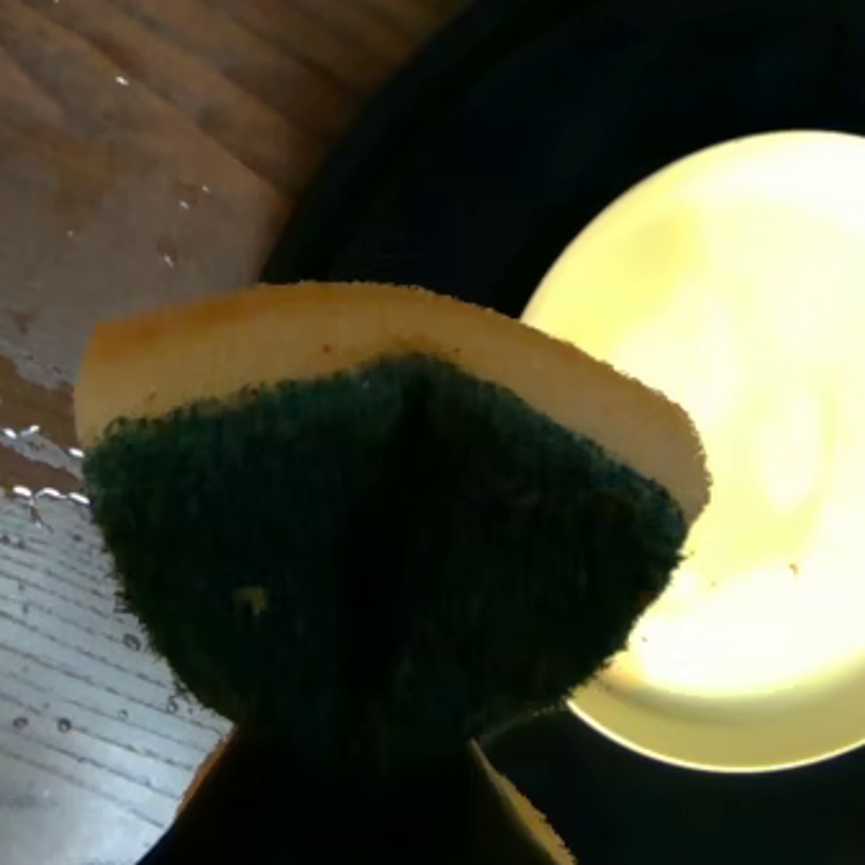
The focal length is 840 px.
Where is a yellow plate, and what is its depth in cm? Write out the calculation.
Location: (799, 283)
Edges: (769, 134), (846, 750)
Apparent span = √((846 - 769)² + (750 - 134)²) = 621 px
Physical span ≈ 19.8 cm
Distance from the camera = focal length · physical span / apparent span = 840 · 19.8 / 621 = 26.8 cm
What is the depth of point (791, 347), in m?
0.254
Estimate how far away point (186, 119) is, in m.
0.222
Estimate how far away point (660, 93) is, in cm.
23.8
